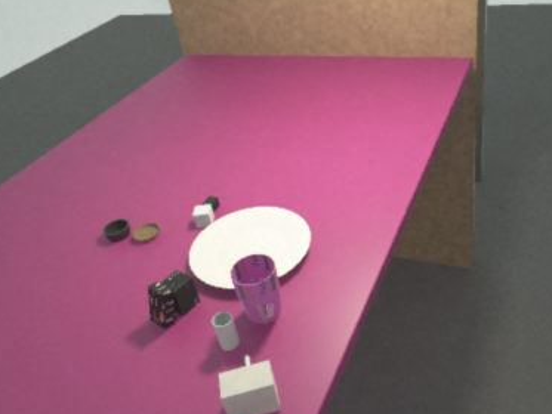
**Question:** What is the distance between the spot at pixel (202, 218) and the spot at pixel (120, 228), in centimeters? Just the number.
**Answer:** 20.8

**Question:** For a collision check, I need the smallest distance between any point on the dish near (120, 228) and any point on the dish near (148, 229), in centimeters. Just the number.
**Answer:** 1.4

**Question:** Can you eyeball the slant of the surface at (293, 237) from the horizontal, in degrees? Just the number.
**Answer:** 18

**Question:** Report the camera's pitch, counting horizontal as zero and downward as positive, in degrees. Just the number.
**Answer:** 35

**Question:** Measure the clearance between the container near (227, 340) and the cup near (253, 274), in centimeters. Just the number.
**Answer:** 3.2

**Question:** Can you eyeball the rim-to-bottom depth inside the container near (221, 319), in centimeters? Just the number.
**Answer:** 5.1

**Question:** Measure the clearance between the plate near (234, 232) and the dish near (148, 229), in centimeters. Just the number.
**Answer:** 11.1

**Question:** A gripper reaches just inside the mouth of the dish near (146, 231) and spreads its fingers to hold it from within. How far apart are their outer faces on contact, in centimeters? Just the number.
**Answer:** 5.8

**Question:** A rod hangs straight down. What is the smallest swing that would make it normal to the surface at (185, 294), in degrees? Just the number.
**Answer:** 89

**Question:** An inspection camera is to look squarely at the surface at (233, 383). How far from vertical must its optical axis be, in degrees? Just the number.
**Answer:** 0

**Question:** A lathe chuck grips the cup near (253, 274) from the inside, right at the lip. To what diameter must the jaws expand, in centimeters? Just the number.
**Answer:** 7.7

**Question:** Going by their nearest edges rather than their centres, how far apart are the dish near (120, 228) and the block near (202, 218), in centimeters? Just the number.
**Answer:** 15.4

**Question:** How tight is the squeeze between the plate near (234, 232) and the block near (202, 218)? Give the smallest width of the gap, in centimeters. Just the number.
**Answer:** 2.0

